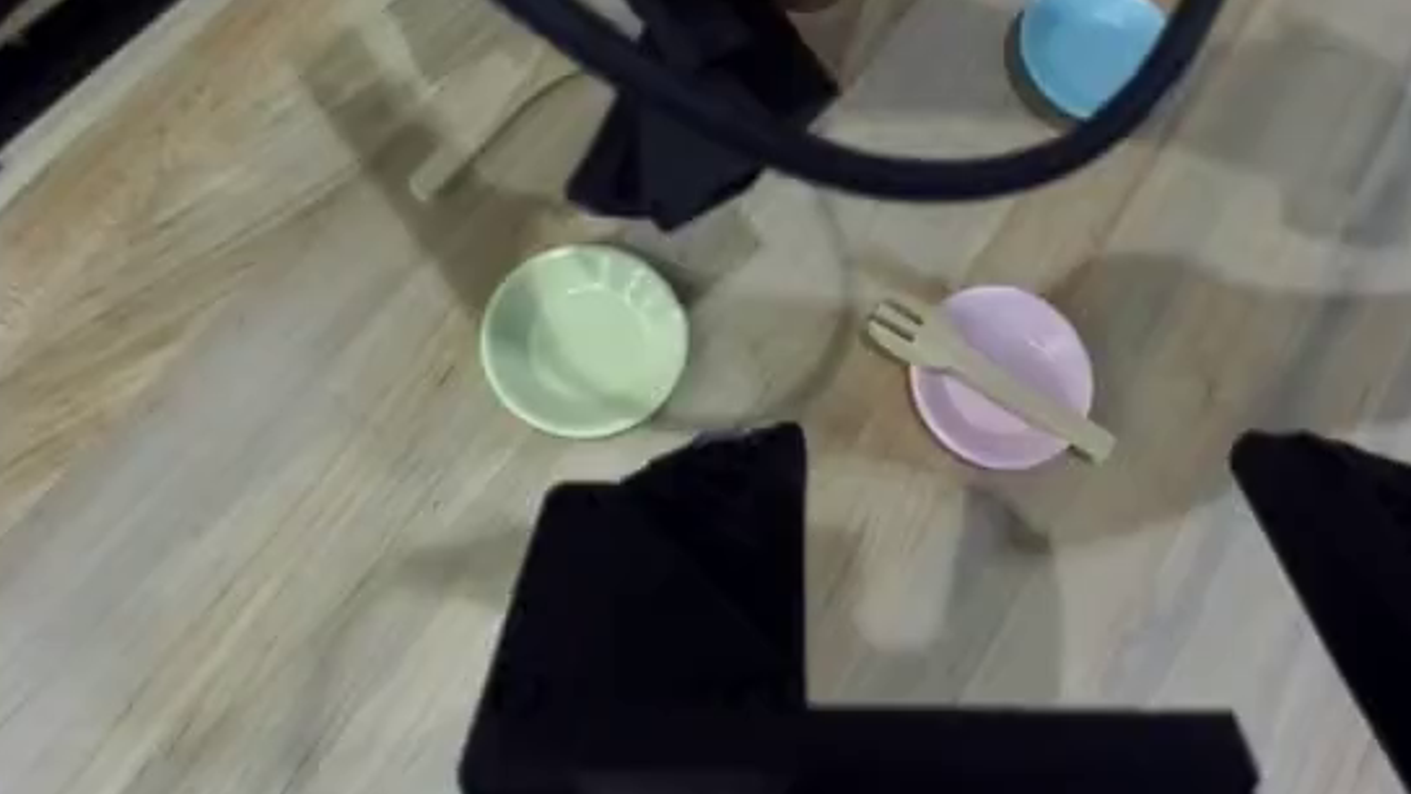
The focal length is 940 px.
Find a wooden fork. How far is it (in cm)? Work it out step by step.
Location: (911, 328)
Edge pixels: (874, 312), (1114, 436)
Apparent size = sqrt((1114 - 874)^2 + (436 - 312)^2) = 270 px
True size ≈ 11.1 cm
Distance = focal length * true size / apparent size = 940 * 11.1 / 270 = 38.6 cm
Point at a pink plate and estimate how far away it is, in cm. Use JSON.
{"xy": [1010, 323], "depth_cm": 40.5}
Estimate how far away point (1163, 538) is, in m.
0.400
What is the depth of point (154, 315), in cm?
35.9
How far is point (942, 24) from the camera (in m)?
0.448
